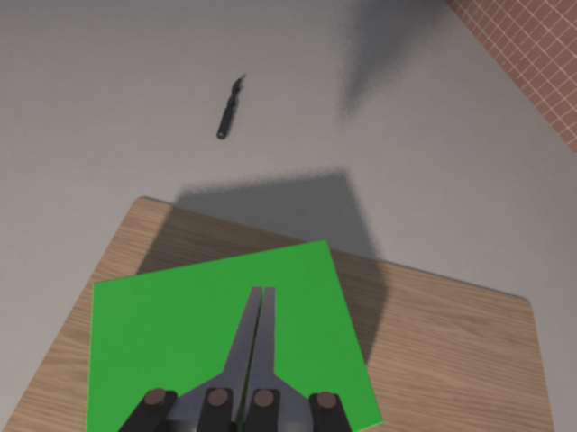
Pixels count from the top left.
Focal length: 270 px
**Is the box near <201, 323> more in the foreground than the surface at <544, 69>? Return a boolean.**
True

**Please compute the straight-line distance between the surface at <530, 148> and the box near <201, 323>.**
49.3 cm.

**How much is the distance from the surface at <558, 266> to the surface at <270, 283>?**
34.3 cm.

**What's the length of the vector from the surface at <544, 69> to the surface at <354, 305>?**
48.4 cm.

